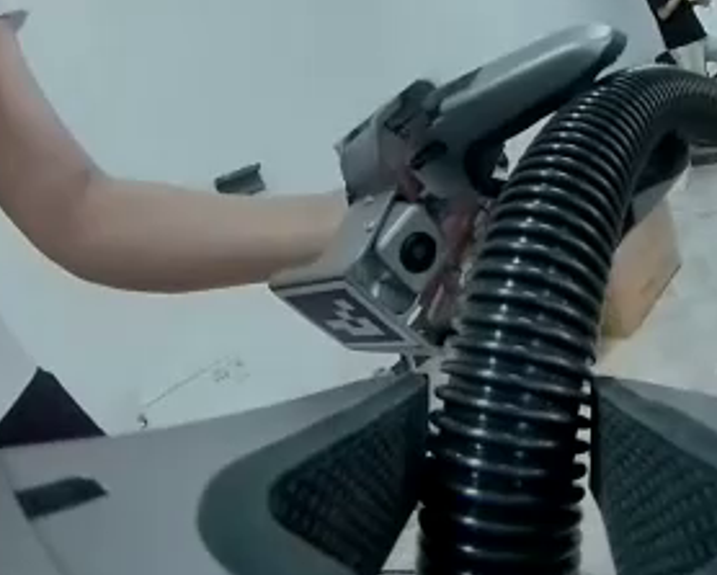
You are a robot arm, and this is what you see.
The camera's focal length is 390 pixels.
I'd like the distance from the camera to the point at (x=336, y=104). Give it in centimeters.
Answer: 163.2 centimeters
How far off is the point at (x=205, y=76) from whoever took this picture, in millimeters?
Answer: 1429 millimeters
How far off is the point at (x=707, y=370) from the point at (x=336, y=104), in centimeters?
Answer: 176.8 centimeters
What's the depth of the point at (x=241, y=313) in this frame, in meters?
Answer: 1.546 meters
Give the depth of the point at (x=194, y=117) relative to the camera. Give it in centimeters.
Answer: 144.8 centimeters
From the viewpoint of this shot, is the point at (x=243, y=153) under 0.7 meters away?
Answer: Nope
